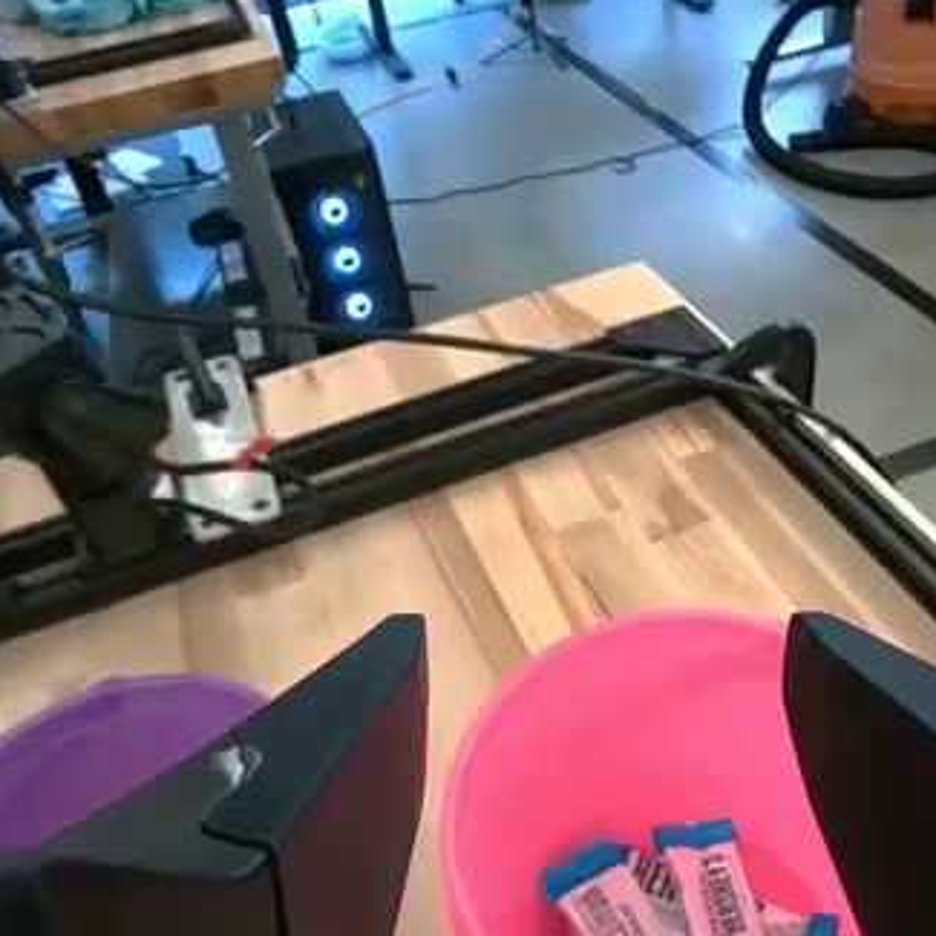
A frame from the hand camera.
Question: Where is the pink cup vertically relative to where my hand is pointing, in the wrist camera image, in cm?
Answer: 15.2 cm down.

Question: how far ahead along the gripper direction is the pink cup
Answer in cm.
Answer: 20.5 cm.

